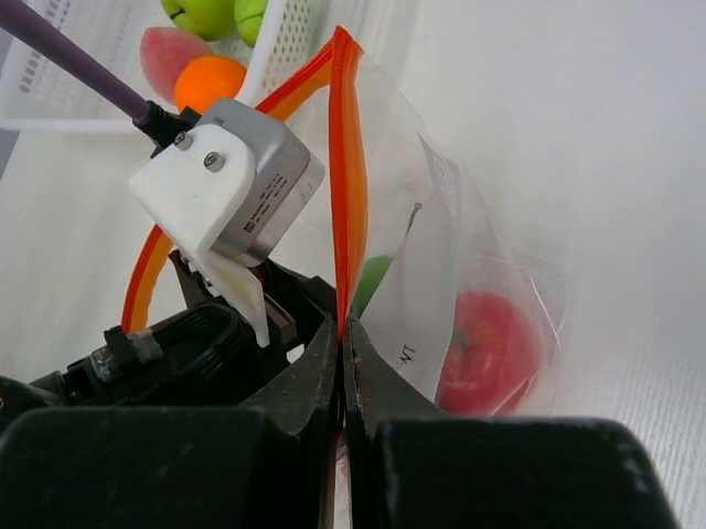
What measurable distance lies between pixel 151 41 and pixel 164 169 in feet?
1.19

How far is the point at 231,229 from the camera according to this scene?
12.7 cm

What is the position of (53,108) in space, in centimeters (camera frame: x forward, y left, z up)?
(48.8, 34.2, 18.3)

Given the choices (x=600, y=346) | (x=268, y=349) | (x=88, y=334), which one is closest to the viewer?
(x=268, y=349)

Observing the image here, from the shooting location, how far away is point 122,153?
0.51 meters

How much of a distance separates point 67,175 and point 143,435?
636mm

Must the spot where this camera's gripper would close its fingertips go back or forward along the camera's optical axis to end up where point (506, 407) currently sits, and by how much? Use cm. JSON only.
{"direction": "forward", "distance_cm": 13.2}

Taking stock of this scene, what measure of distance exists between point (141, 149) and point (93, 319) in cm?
20.0

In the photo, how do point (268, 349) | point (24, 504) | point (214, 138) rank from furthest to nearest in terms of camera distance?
point (268, 349) > point (214, 138) > point (24, 504)

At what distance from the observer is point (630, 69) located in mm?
309

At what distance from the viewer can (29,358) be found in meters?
0.50

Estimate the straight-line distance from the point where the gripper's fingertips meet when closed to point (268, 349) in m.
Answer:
0.03

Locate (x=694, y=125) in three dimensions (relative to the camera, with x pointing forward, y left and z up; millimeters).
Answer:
(286, -228, 96)

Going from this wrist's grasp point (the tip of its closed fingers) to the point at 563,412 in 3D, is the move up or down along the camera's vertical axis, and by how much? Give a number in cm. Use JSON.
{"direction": "down", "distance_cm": 7.4}

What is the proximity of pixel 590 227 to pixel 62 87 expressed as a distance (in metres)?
0.57

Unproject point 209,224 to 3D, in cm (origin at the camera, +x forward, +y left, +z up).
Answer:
(11.9, 4.0, 1.2)

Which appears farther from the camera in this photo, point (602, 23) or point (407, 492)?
point (602, 23)

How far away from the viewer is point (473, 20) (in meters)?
0.37

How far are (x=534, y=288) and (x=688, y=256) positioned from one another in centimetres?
9.4

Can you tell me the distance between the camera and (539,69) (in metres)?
0.34

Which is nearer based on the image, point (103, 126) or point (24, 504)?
point (24, 504)

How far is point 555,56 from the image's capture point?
0.33 m

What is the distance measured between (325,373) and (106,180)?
0.53 m

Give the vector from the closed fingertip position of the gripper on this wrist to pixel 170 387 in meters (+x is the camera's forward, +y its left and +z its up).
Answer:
(0.000, 0.060, -0.021)

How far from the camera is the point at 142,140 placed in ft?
1.65

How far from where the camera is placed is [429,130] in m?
0.36
